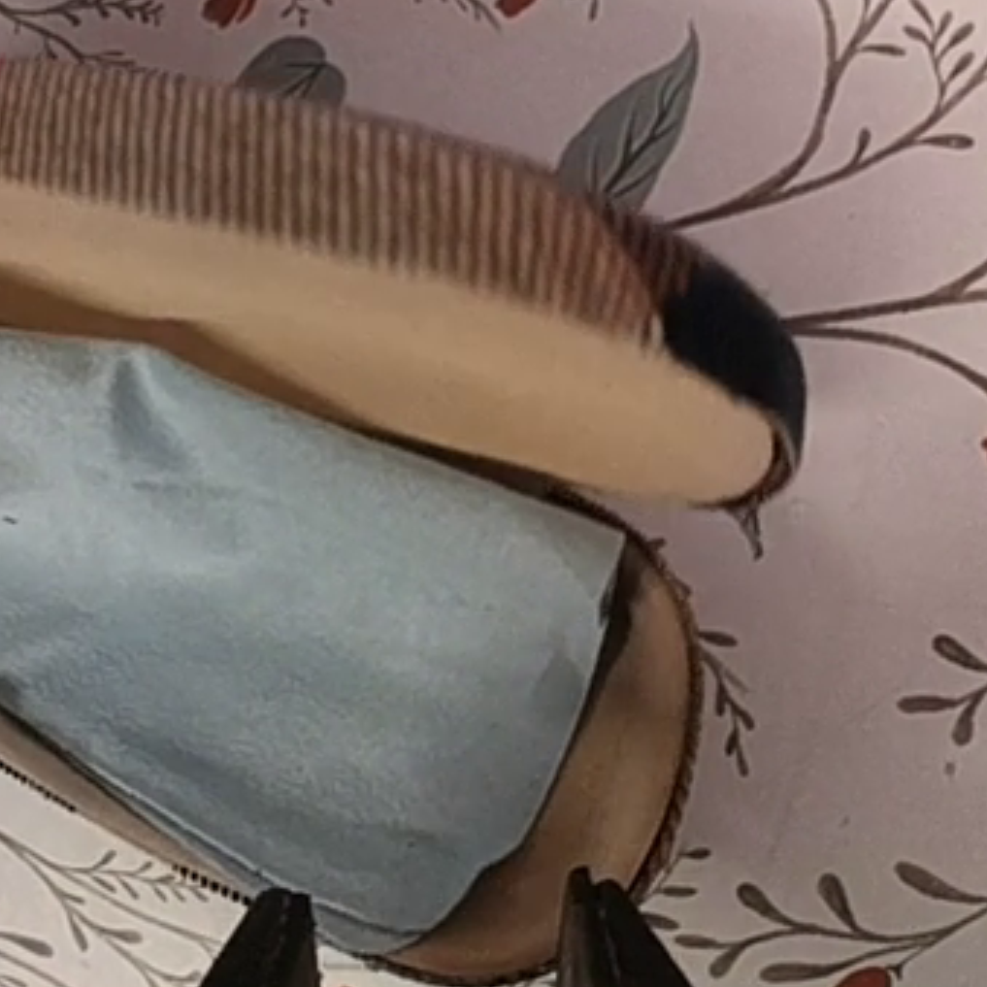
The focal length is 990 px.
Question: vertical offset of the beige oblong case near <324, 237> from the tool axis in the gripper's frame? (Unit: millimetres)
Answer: up by 62 millimetres

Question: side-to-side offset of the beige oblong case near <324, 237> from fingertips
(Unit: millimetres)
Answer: left by 11 millimetres

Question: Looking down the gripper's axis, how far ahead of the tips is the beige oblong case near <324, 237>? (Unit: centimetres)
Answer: 3.4 centimetres

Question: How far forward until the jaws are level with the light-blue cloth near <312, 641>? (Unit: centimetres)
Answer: 4.2 centimetres

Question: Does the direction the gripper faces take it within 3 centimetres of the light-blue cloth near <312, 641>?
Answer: yes

